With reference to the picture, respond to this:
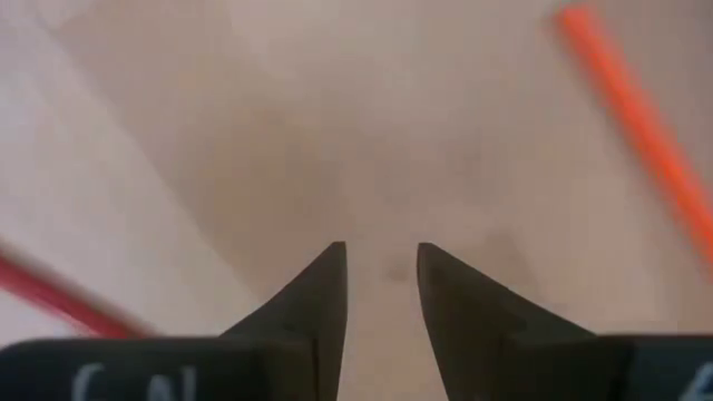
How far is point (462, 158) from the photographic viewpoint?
128 millimetres

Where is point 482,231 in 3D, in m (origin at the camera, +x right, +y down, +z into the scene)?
(0.048, 0.012, 0.136)

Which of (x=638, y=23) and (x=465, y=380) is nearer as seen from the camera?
(x=465, y=380)

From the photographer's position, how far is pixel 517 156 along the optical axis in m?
0.13

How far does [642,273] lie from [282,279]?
0.14 meters

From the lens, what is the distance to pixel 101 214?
12.5 centimetres

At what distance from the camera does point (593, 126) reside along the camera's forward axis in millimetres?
128

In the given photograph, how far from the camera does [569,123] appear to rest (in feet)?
0.42

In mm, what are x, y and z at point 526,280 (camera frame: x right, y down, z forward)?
(67, 32, 142)

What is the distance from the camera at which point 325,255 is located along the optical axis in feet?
0.30

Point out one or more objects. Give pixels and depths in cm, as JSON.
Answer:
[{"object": "red pencil", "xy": [56, 295], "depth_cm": 13.0}, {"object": "loose orange pen", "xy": [635, 106], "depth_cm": 12.6}]

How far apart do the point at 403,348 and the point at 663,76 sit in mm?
138

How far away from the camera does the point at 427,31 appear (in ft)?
0.38

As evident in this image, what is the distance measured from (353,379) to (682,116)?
0.16m

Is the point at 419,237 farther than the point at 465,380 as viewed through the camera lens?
Yes

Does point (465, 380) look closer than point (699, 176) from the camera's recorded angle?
Yes

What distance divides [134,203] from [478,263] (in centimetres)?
12.7

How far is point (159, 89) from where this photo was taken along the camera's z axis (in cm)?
11.5
